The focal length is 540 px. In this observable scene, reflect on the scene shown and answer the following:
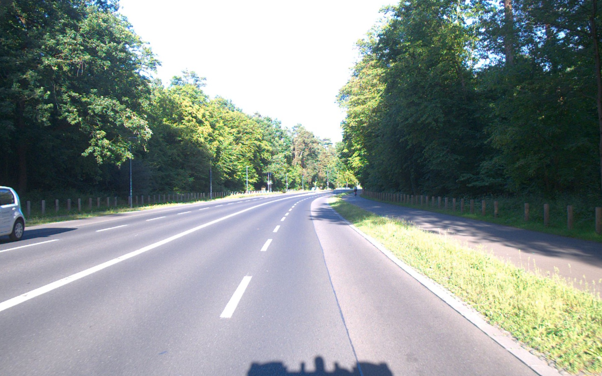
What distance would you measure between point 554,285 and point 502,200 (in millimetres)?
19035

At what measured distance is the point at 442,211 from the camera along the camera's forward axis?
29.7m

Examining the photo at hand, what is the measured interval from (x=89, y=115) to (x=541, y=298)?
1278 inches

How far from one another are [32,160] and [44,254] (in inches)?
1049

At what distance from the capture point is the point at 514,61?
856 inches

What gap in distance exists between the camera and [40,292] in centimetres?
777

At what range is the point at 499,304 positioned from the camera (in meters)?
7.03

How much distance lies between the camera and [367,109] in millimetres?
51963

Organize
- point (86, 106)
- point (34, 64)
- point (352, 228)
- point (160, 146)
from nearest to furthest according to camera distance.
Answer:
point (352, 228)
point (34, 64)
point (86, 106)
point (160, 146)

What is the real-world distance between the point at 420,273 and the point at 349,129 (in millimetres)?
46842

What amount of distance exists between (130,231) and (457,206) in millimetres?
19760

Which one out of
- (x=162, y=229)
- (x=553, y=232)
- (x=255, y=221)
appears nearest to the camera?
(x=553, y=232)

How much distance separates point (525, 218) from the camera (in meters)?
20.0

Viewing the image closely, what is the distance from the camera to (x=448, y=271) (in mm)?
9724

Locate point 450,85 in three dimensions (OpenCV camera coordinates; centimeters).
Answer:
(985, -644, 3555)

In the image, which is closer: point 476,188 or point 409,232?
point 409,232

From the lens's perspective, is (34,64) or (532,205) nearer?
(532,205)

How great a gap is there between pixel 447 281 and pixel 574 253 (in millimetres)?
4641

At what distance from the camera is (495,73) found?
21328 millimetres

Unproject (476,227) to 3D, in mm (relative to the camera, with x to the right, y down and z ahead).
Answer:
(6173, 1332, 18963)

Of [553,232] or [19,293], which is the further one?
[553,232]

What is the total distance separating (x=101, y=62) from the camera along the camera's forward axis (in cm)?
3256

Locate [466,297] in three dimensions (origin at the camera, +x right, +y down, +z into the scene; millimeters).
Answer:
(2360, 1489, 7664)
